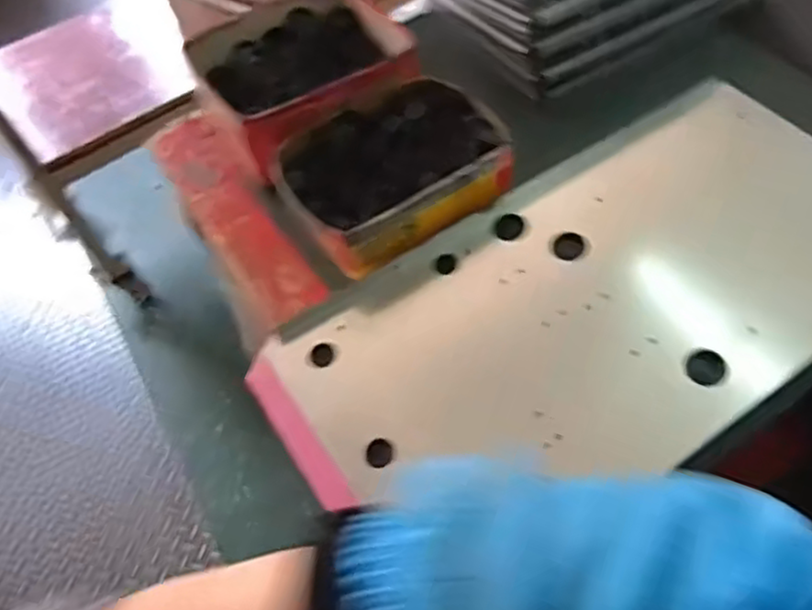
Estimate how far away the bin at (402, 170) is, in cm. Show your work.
Endpoints: (300, 224), (495, 114)
Actual size ≈ 26.9 cm
Size in pixels = √((495 - 300)² + (224 - 114)²) = 224 px
Focal length ≈ 690 px
Distance = focal length × actual size / size in pixels = 690 × 26.9 / 224 = 82.9 cm
